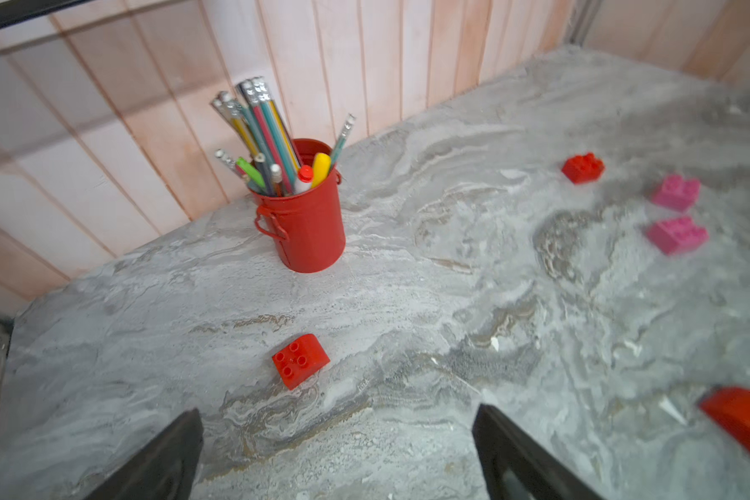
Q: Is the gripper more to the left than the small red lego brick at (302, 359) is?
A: No
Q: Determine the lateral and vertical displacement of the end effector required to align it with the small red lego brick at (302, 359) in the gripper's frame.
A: Left by 3.5 cm and down by 11.6 cm
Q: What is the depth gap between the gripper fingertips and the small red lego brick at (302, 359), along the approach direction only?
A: 14.0 cm
